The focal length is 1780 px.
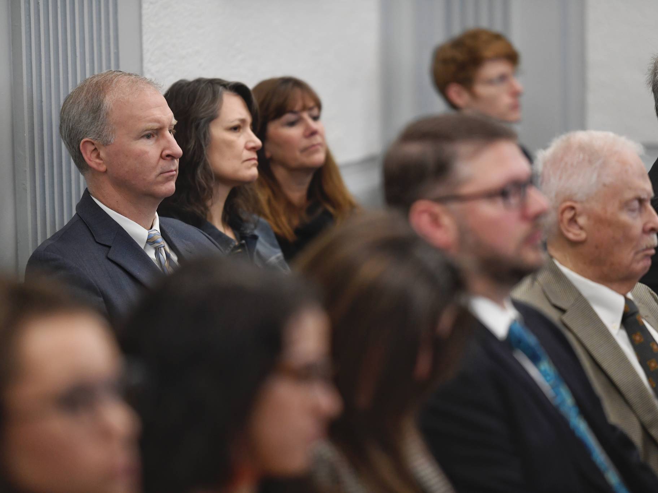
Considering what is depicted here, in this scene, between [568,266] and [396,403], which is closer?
[396,403]

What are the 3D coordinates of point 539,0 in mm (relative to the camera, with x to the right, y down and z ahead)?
(1347, -1580, 11397)

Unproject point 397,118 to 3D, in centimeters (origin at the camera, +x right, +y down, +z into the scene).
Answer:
(44, -82, 1132)

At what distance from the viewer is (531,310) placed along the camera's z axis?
382 cm

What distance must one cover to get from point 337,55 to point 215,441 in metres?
8.06

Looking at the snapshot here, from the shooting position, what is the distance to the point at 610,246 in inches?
185

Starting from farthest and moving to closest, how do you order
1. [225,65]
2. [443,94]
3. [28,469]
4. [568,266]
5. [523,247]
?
[443,94], [225,65], [568,266], [523,247], [28,469]

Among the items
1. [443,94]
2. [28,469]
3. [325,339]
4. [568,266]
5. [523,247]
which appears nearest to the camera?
[28,469]

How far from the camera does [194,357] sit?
6.57 feet

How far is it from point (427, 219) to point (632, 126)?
25.1ft

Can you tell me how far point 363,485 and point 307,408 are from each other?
15.4 inches

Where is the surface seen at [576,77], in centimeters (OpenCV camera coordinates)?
(157, -107, 1126)

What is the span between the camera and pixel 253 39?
8198 mm

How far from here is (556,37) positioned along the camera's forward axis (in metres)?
11.3

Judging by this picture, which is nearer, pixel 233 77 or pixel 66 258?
pixel 66 258

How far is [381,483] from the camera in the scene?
2.48 m

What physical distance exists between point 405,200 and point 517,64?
7191 millimetres

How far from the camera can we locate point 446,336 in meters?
2.71

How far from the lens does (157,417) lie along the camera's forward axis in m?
2.00

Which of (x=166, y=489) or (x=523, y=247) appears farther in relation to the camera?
(x=523, y=247)

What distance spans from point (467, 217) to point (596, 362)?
3.84 feet

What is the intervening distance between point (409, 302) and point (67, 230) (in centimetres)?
276

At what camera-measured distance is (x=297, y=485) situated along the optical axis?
229 centimetres
